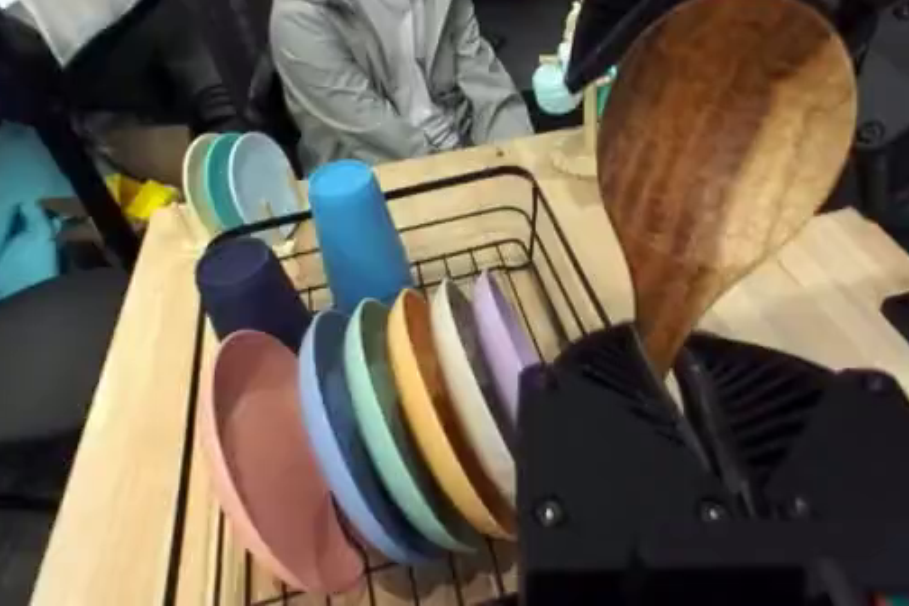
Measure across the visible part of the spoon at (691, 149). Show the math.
True span ≈ 6.3 cm
Endpoints: (617, 81), (787, 239)
Apparent span = sqrt((787 - 617)^2 + (239 - 81)^2) = 232 px
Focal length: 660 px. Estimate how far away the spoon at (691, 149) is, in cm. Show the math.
Depth = focal length * true span / apparent span = 660 * 6.3 / 232 = 17.9 cm
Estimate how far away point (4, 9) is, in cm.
120.5
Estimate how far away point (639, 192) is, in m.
0.179
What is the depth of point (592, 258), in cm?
66.6
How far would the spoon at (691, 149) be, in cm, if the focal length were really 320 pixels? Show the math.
Depth = focal length * true span / apparent span = 320 * 6.3 / 232 = 8.7 cm
